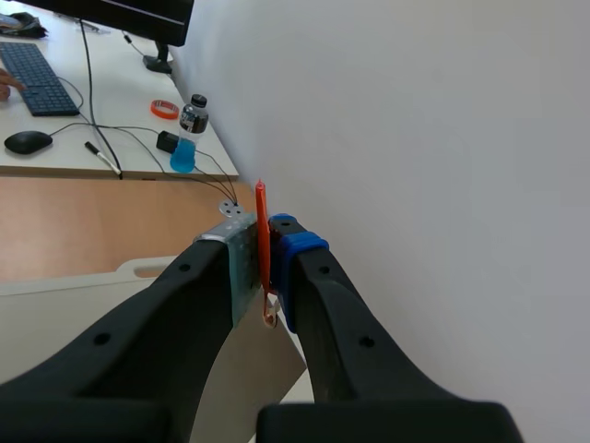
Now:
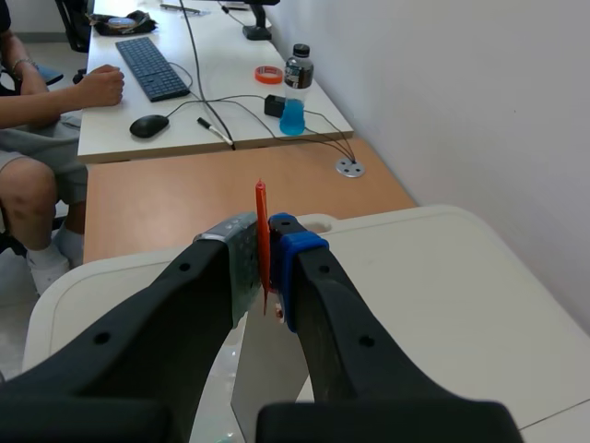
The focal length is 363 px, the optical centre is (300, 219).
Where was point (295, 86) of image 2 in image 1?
[189, 130]
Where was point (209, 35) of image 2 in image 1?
[107, 57]
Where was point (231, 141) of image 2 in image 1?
[119, 170]
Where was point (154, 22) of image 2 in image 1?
[44, 30]
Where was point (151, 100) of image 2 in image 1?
[34, 114]
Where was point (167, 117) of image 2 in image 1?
[50, 136]
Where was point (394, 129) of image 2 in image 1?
[273, 181]
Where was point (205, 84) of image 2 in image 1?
[96, 107]
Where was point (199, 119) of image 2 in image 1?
[87, 143]
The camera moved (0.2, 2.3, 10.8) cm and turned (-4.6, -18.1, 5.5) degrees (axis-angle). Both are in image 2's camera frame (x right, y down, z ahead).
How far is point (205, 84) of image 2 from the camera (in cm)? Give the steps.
In image 1: (96, 107)
Lens distortion: small
Corrected for the turn = (96, 107) rotated by (4.6, 18.1, -5.5) degrees = (215, 103)
Parallax in y = 103 - 84 = 19 px
Pixels from centre = 103 - 219 = -116 px
Depth = (focal length * move down - pixels from centre * move ahead) / parallax = (363 * 2.3 - (-116) * 10.8) / 19 = (834.9 - (-1252.8)) / 19 = 2087.7 / 19 = 109.9 cm
